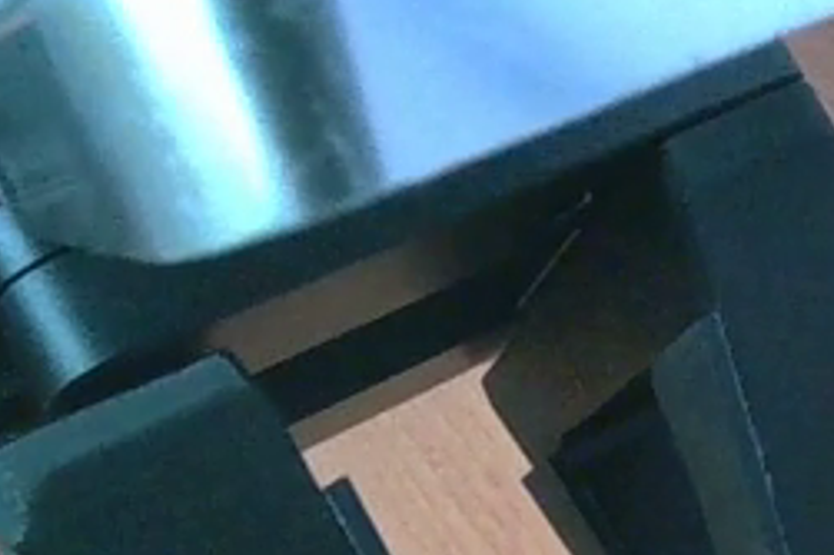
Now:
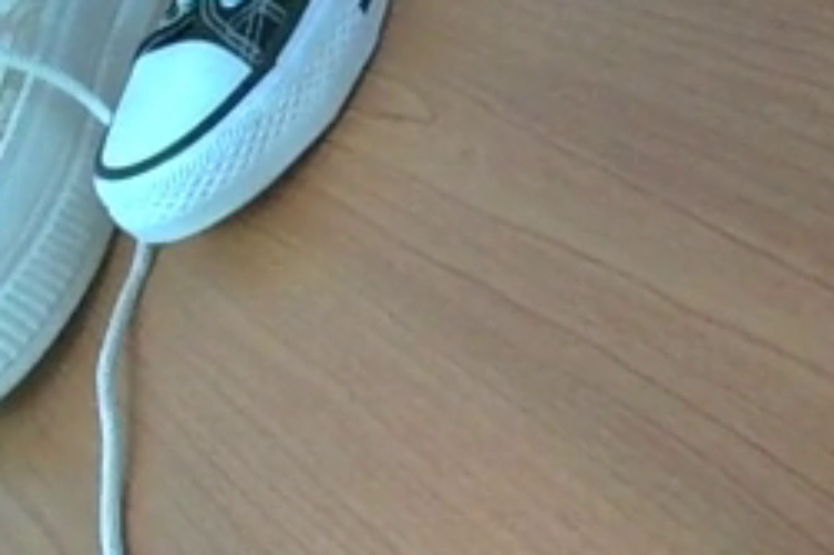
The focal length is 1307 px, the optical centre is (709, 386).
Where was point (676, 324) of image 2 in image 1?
hidden
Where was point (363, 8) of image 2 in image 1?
out of view
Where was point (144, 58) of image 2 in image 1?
out of view
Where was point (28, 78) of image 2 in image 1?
out of view
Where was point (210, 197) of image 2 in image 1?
hidden
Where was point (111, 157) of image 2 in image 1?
out of view
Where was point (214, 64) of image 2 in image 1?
out of view
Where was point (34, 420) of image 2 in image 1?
out of view
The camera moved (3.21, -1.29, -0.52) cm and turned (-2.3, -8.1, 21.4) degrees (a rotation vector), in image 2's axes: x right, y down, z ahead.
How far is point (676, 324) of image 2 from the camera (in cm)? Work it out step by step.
Match in image 1: hidden, so can't triangulate
Depth by eye: about 29.2 cm
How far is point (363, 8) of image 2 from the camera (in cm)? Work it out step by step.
Match in image 1: out of view, so can't triangulate
Depth by eye: about 40.0 cm
